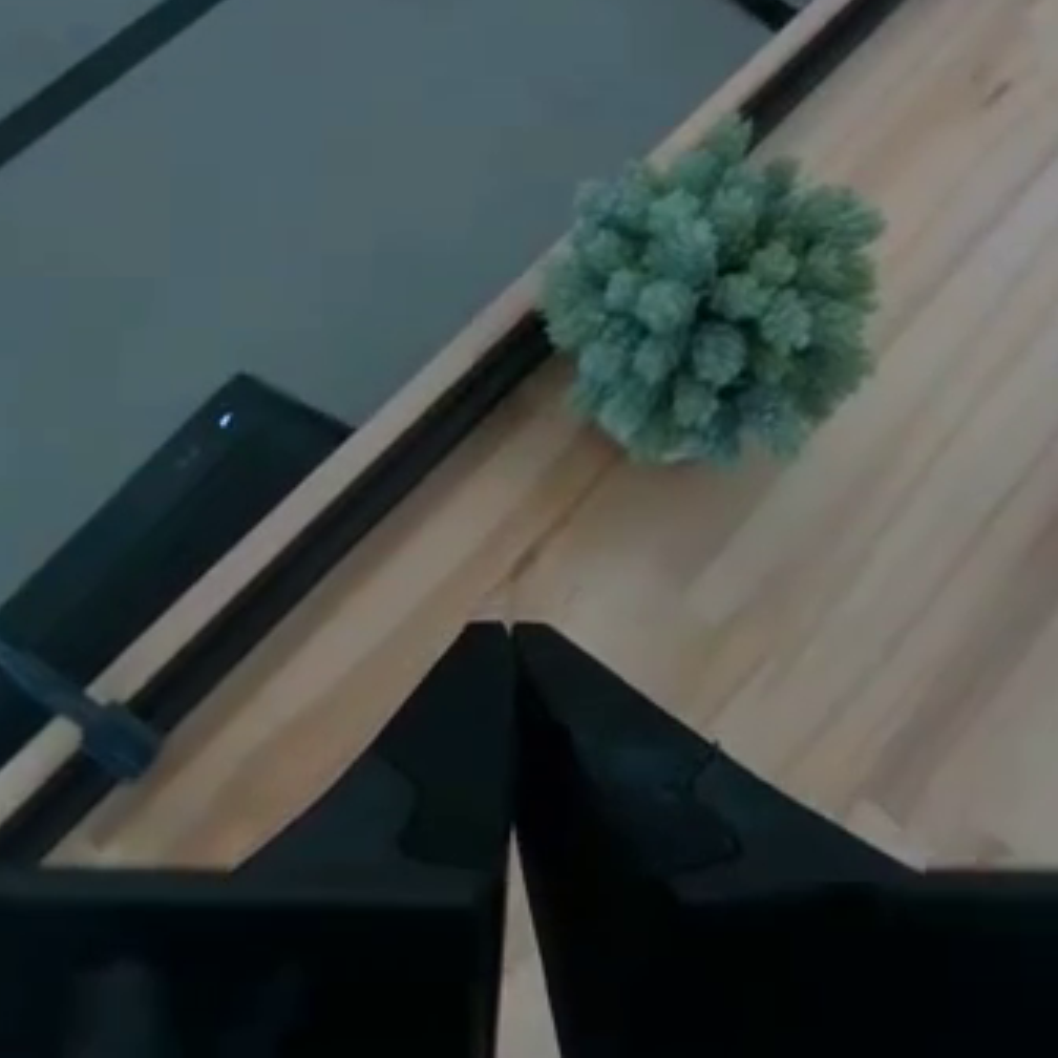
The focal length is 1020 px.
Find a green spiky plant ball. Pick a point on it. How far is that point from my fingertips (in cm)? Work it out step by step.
Where the fingertips would meet: pixel (523, 679), depth: about 11.0 cm
Green spiky plant ball: pixel (713, 303), depth: about 41.7 cm
Forward = object depth - fingertip depth = 41.7 - 11.0 = 30.7 cm
Right of the fingertips: about 10.6 cm
Down from the fingertips: about -10.0 cm
Distance = sqrt(forward^2 + right^2 + down^2) = sqrt(30.7^2 + 10.6^2 + (-10.0)^2) = 34.0 cm
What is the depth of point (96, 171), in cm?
158.9
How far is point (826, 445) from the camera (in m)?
0.530
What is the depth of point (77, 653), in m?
0.828
